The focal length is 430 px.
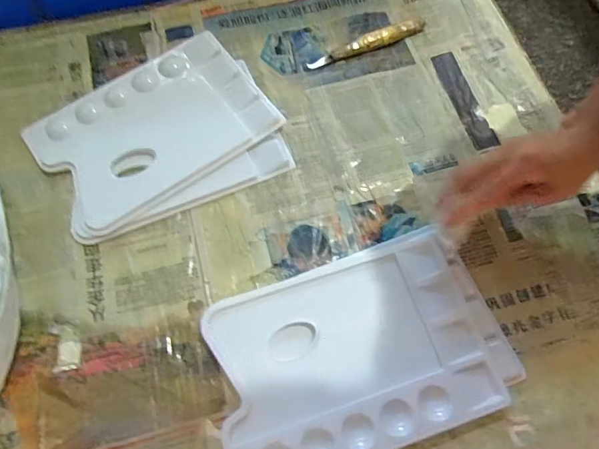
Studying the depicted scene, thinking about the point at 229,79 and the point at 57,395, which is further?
the point at 229,79

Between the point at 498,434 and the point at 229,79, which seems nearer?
the point at 498,434

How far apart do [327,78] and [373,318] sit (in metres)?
0.283

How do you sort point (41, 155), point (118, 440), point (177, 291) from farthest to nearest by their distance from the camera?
point (41, 155) → point (177, 291) → point (118, 440)

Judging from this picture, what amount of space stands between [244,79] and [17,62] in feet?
0.888

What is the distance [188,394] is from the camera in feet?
1.212

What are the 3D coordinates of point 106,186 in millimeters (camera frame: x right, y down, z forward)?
(-196, -39, 433)

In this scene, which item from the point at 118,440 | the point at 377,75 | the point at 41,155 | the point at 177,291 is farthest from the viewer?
the point at 377,75

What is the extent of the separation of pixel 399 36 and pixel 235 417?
0.456 metres

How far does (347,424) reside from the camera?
351mm

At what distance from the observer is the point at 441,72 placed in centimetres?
50.7

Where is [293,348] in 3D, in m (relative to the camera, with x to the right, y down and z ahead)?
(-0.005, 0.109, 0.376)

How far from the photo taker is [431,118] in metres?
0.481

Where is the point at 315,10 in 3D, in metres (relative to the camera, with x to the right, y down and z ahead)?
(0.021, -0.269, 0.538)

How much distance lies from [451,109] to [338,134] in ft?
0.440

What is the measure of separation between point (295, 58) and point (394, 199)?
0.214 metres

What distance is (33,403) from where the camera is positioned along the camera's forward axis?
36.3cm

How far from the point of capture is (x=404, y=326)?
38.2 cm

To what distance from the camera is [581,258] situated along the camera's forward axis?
420 millimetres

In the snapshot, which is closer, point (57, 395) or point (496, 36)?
point (57, 395)

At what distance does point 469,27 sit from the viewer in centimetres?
52.9

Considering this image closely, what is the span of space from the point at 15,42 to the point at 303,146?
375 millimetres

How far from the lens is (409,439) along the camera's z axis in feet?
1.137
